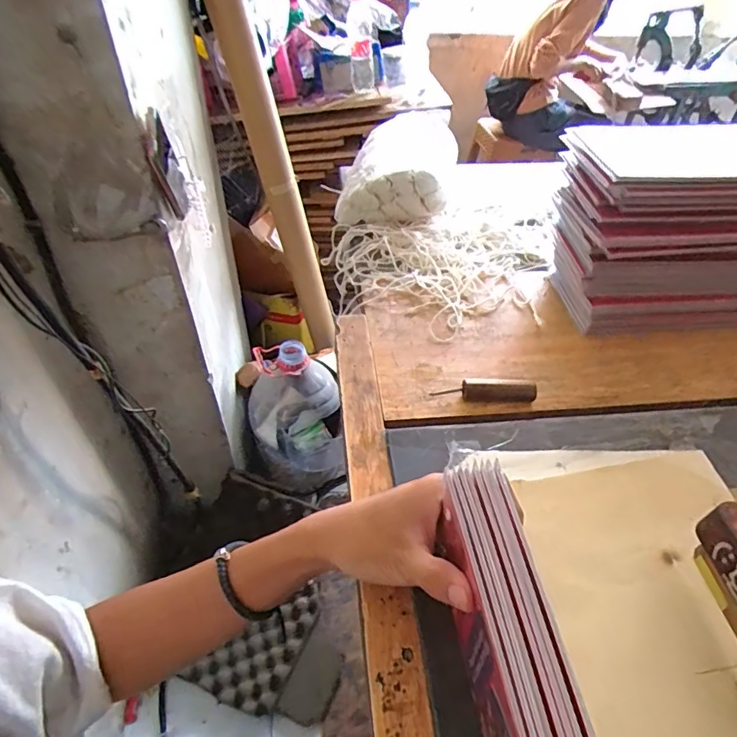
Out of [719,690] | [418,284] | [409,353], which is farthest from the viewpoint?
[418,284]

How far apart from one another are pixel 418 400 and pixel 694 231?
1.020ft

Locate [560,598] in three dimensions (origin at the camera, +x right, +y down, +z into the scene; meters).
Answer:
(0.131, 0.158, 0.337)

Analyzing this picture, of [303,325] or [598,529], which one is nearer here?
[598,529]

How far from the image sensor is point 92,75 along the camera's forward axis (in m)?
0.649

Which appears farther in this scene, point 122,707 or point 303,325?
point 303,325

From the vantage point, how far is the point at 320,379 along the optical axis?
118.0 cm

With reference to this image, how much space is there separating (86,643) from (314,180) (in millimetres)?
1421

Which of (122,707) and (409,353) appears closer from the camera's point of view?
(409,353)

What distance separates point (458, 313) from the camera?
538mm

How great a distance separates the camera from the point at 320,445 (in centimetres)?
119.4

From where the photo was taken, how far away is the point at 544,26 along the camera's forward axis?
72.43 inches

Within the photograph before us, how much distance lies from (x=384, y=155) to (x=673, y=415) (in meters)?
0.562

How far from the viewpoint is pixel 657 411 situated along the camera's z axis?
0.454 metres

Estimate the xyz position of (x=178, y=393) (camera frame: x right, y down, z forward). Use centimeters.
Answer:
(-39.8, 5.2, 103.1)

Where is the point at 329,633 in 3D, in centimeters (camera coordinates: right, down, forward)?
(-8.7, 59.1, 109.8)

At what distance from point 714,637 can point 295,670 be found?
0.945 metres

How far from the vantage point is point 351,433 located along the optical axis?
1.414ft

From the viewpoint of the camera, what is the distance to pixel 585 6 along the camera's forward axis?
5.775 ft

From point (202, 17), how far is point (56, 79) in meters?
0.651

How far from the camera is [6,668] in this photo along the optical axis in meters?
0.299

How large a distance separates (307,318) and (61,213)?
33.52 inches

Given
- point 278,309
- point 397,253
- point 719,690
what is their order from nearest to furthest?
point 719,690 < point 397,253 < point 278,309
